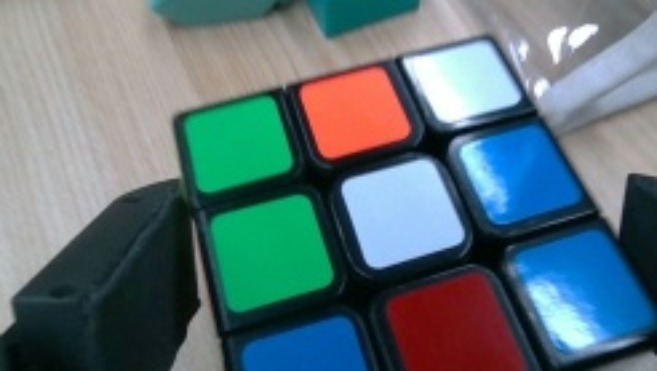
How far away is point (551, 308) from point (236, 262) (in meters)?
0.04

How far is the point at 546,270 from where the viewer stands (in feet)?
0.24

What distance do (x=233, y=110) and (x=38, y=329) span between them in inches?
1.55

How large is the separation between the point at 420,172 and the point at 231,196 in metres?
0.03

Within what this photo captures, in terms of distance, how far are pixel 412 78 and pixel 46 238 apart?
0.350 feet

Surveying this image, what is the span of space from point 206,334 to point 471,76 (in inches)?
3.18

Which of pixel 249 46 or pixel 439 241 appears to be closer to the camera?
pixel 439 241

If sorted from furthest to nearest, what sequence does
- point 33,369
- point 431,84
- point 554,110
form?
point 554,110, point 431,84, point 33,369

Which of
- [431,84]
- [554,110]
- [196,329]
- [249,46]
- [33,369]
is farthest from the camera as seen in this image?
[249,46]

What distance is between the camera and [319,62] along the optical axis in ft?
0.56

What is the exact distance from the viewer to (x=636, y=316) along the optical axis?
0.230ft

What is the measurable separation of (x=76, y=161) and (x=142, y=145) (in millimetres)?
18

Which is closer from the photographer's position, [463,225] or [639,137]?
[463,225]

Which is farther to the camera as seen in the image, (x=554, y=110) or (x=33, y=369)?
(x=554, y=110)

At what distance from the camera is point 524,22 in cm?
17.6

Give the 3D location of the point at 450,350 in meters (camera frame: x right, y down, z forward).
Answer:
(0.016, 0.022, 0.076)

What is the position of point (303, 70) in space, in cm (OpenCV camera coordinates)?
(-0.7, -3.4, 17.0)

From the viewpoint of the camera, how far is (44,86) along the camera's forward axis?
0.17 meters

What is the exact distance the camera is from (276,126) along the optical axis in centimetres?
8.5

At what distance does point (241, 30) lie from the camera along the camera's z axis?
0.18 meters

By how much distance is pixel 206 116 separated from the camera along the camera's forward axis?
0.283ft

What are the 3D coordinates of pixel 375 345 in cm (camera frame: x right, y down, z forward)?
(0.6, 1.9, 7.0)

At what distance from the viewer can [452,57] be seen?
89mm
